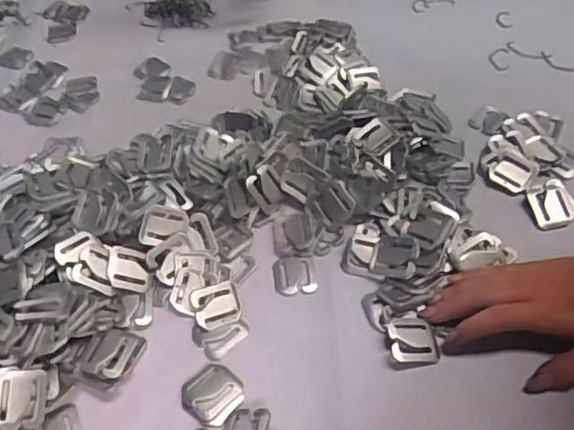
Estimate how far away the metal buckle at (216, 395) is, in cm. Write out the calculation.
Endpoints: (233, 372), (191, 415)
Actual size ≈ 4.5 cm
Size in pixels = √((233 − 191)² + (415 − 372)²) = 60 px
Focal length ≈ 590 px
Distance = focal length × actual size ÷ size in pixels = 590 × 4.5 ÷ 60 = 44.2 cm
